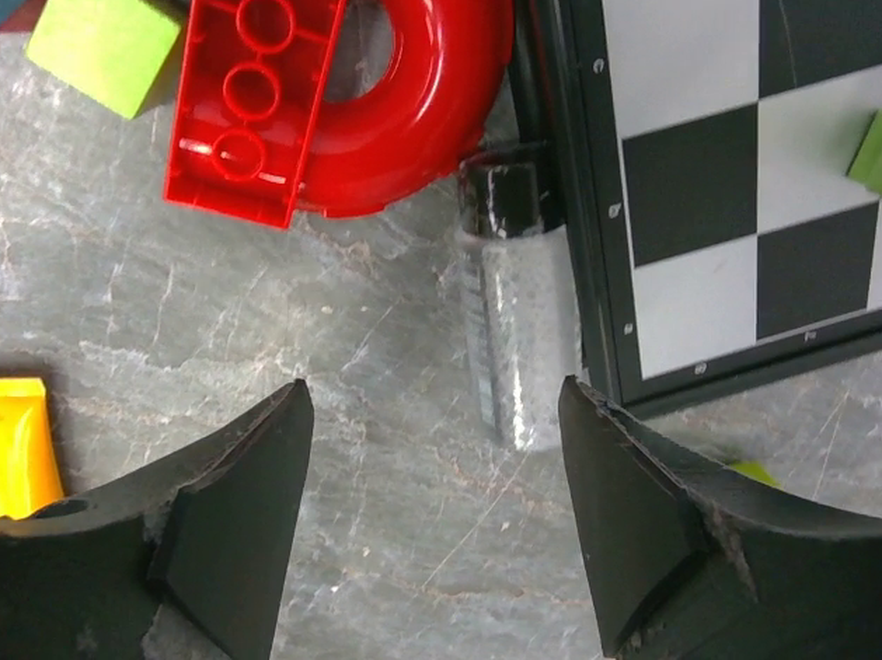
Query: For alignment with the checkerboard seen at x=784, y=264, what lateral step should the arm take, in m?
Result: Right 0.097m.
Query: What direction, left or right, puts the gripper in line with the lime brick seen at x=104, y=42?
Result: Left.
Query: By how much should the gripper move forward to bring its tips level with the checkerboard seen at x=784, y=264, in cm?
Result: Approximately 3.8cm.
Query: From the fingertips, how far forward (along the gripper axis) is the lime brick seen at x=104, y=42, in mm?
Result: Approximately 50mm.
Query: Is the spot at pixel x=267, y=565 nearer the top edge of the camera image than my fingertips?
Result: No.
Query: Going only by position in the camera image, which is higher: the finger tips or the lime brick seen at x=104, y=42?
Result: The lime brick seen at x=104, y=42.
